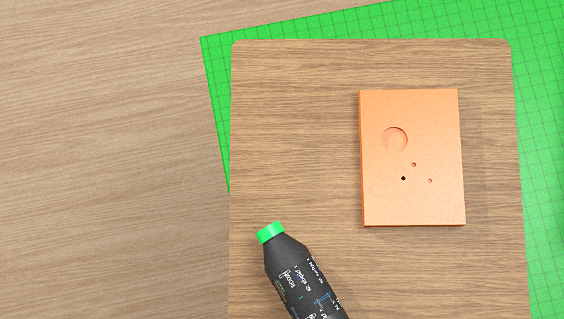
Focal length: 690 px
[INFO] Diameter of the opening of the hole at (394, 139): 3.0 cm
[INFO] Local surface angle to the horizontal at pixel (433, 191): 0°
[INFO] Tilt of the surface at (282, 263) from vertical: 77°
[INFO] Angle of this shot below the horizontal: 79°
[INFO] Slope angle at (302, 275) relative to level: 12°
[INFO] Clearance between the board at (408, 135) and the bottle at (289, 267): 6.7 cm
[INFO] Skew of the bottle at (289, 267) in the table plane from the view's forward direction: 30°
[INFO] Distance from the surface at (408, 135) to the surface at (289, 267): 20.2 cm
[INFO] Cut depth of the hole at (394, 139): 0.6 cm
